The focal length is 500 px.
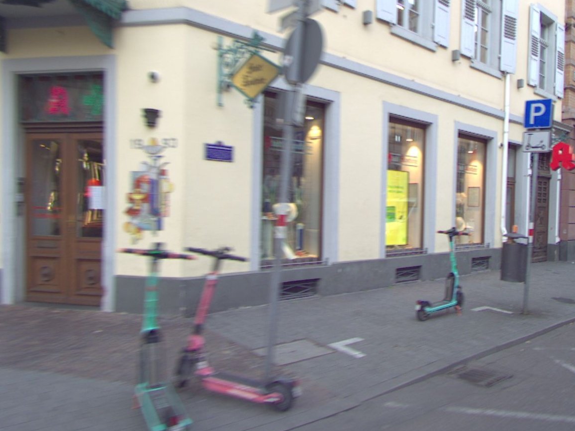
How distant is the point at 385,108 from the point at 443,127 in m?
1.87

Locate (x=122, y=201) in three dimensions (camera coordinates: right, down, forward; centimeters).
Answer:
(-212, -18, 664)

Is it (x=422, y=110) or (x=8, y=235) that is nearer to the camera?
(x=8, y=235)

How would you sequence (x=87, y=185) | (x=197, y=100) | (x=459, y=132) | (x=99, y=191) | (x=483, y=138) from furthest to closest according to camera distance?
(x=483, y=138), (x=459, y=132), (x=87, y=185), (x=99, y=191), (x=197, y=100)

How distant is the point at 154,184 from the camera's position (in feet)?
21.2

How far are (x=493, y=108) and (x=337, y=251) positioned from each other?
19.3 ft

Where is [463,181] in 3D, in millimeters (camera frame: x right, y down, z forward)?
(4465, -837, 12223)

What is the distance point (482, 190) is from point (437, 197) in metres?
2.50

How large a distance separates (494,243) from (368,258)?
463 cm

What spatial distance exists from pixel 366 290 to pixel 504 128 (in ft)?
20.2

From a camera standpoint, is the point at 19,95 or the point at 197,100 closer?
the point at 197,100

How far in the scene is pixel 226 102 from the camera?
22.1ft

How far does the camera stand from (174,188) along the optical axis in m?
6.42

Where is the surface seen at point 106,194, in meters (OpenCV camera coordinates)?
(-2.34, -0.27, 6.69)

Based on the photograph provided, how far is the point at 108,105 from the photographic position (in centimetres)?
662

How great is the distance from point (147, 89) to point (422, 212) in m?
5.91

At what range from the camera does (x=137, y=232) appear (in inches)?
259

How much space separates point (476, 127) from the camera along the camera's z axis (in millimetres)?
10852

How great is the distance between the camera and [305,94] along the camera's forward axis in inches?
167

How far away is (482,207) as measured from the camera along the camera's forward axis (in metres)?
11.7

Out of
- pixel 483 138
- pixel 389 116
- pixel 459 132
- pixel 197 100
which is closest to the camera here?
pixel 197 100

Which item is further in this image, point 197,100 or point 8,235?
point 8,235

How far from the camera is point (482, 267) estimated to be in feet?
36.9
